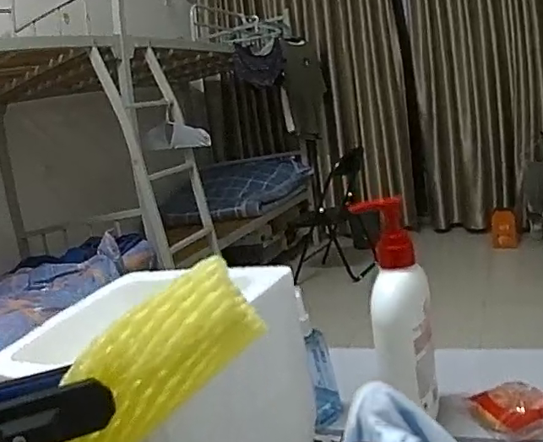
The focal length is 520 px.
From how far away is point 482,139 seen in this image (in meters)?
3.48

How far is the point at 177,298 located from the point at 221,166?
3805mm

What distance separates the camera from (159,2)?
3845 mm

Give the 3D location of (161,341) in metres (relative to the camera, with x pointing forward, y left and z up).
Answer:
(0.169, 0.038, -0.038)

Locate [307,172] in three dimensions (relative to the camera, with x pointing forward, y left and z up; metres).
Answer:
(3.844, -0.260, 0.356)

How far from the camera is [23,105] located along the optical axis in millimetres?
2717

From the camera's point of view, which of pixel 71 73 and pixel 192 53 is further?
pixel 192 53

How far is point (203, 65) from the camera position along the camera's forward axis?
3328 millimetres

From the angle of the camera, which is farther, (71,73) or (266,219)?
(266,219)

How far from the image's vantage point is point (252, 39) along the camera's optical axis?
3074 mm

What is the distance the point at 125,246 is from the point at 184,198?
1520 mm

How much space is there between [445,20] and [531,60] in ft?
2.22

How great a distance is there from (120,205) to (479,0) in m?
2.83

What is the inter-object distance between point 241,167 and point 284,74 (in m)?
0.76

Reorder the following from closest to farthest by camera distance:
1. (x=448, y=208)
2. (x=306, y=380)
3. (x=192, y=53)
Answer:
(x=306, y=380)
(x=192, y=53)
(x=448, y=208)

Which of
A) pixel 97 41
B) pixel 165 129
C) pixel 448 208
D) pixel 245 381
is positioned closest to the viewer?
pixel 245 381

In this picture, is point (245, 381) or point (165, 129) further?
point (165, 129)

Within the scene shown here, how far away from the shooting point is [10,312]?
1.46 meters

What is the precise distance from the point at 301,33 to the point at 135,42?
2.02 metres

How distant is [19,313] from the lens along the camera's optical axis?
145.7cm

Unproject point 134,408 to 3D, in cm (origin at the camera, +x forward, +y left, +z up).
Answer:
(17.1, 5.1, -6.3)

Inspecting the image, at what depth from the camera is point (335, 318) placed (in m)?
2.55

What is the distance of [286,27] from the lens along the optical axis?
3766mm
